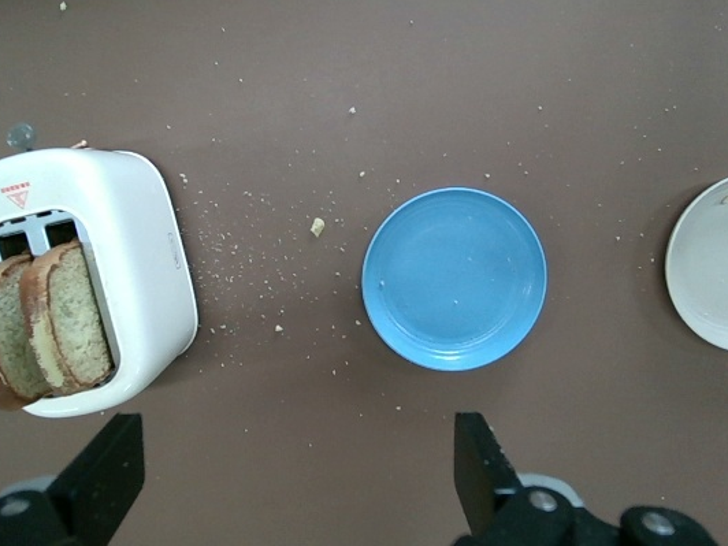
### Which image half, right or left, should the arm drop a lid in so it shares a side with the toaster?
left

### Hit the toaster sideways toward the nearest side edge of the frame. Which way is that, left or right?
left

